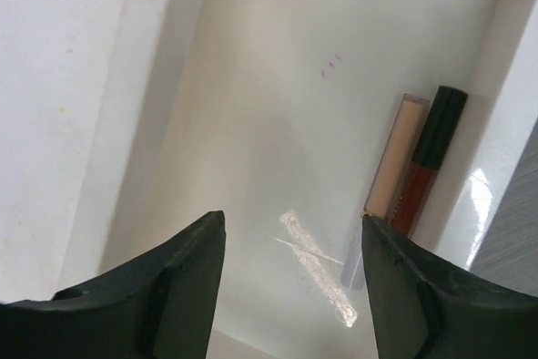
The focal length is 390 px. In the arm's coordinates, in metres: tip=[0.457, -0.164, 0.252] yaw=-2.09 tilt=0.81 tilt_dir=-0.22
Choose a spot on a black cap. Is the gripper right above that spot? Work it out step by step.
Black cap: pixel (450, 100)
Going straight down, the gripper lands at: (331, 191)
Error right in the picture ≈ 0.059 m
Error up in the picture ≈ 0.046 m
Picture right, in the arm's axes = (cos(yaw), sin(yaw)) = (cos(-2.09), sin(-2.09)) = (-0.496, -0.868)
Picture up, in the arm's axes = (-sin(yaw), cos(yaw)) = (0.868, -0.496)
Move = error right · picture right + error up · picture up = 0.059 · (-0.496, -0.868) + 0.046 · (0.868, -0.496) = (0.011, -0.074) m
Goal = tip + move = (0.457, -0.164) + (0.011, -0.074) = (0.468, -0.238) m
Distance to move = √(0.011² + (-0.074)²) = 0.075 m
Lined up (within 0.02 m)? 0.075 ≥ 0.02, so no
